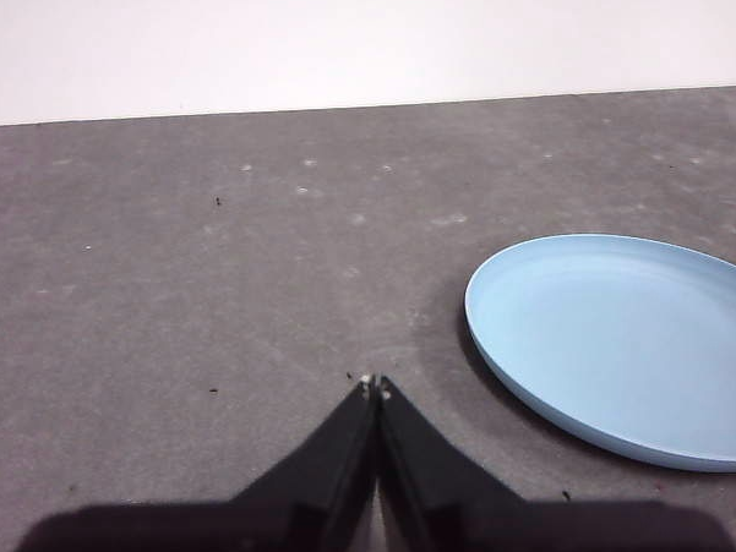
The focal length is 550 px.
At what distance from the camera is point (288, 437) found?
0.884ft

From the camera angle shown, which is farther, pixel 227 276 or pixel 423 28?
pixel 423 28

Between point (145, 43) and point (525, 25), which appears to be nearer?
point (145, 43)

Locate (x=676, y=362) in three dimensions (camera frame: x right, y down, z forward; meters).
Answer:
(0.174, 0.049, 0.312)

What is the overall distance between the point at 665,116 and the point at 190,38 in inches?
24.00

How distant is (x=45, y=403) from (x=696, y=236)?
47.4 cm

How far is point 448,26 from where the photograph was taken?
2.415ft

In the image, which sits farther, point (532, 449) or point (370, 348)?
point (370, 348)

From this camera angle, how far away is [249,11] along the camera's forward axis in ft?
2.221

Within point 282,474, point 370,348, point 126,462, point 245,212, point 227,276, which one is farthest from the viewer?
point 245,212

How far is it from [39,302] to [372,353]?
0.220 m

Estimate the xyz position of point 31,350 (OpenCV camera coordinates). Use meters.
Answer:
(-0.194, 0.043, 0.324)

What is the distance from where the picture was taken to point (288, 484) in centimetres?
8.3

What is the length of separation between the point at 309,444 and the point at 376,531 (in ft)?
0.514

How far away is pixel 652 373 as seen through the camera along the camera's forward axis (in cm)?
30.5

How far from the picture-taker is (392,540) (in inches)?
4.01

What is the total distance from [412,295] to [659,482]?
0.182m

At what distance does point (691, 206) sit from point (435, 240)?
0.249 m

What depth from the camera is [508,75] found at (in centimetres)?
79.1

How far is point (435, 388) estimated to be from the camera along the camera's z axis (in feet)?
0.985

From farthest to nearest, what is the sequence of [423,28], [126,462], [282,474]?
[423,28] → [126,462] → [282,474]

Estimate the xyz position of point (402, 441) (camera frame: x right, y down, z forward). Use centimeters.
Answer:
(0.6, 2.9, 9.6)

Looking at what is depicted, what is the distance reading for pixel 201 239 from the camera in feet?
1.446
